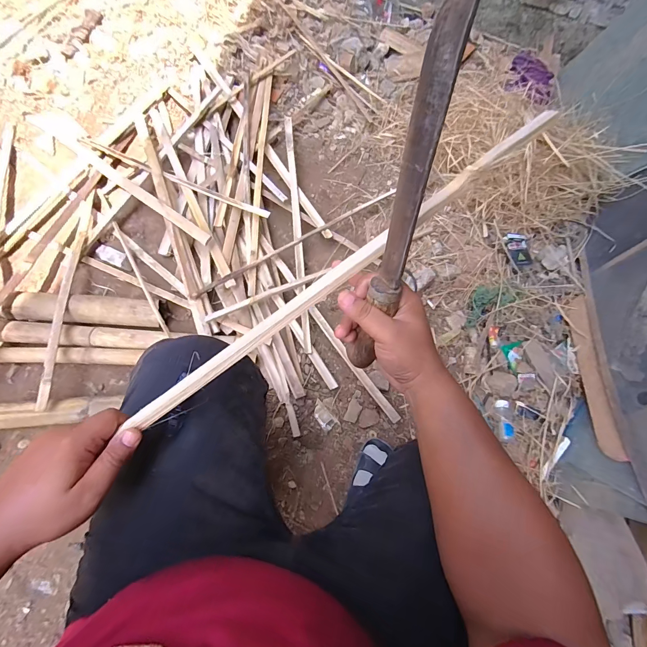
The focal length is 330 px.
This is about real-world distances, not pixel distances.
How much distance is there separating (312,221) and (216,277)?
32.4 cm

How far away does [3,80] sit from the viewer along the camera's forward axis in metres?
1.141

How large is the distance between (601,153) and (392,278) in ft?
3.220

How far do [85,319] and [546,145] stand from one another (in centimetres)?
130.4

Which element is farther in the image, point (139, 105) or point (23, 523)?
point (139, 105)

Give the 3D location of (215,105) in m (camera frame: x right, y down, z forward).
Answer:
(-0.361, -0.727, 1.100)

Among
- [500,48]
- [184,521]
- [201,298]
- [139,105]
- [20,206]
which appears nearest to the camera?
[184,521]

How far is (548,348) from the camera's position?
2.860 ft

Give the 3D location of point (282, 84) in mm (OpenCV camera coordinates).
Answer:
(-151, -875, 1210)

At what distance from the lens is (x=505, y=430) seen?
77.6 centimetres

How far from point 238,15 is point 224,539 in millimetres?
1748

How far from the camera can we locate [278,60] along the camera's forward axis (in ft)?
4.004

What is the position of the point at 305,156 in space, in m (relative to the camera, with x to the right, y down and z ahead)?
(-0.062, -0.569, 1.128)

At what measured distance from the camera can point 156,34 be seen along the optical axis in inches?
49.56

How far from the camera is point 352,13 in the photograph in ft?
4.644

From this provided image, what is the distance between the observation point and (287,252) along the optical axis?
920 millimetres

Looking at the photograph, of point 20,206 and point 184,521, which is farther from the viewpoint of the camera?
point 20,206

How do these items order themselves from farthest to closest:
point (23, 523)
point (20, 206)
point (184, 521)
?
point (20, 206) > point (184, 521) > point (23, 523)

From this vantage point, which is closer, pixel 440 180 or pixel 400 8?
pixel 440 180

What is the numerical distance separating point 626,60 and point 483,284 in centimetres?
94.5

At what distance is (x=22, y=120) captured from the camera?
111.4cm

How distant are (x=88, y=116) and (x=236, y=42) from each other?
23.23 inches

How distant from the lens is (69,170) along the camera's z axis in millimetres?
1019
